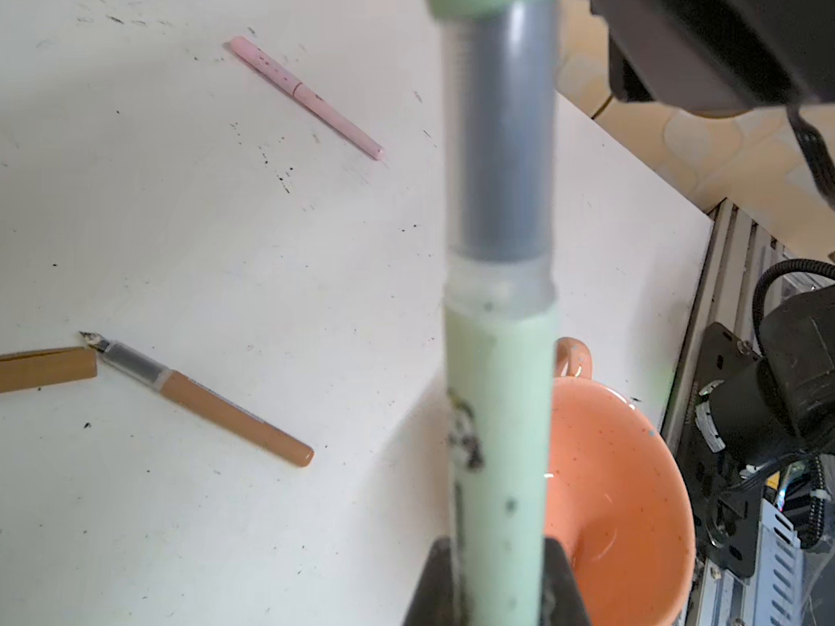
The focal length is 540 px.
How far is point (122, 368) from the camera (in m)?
0.266
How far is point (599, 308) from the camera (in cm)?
45.0
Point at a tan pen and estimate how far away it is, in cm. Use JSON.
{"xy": [120, 356], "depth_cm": 26.7}
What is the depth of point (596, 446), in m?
0.319
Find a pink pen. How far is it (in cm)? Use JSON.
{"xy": [244, 49], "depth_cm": 41.6}
